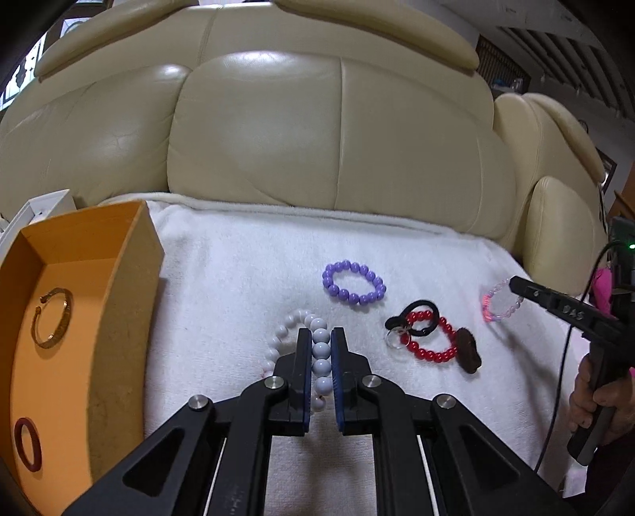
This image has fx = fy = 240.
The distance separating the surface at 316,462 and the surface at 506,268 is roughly 16.1 inches.
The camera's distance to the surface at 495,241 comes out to 17.5 inches.
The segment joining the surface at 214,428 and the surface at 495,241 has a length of 23.4 inches.
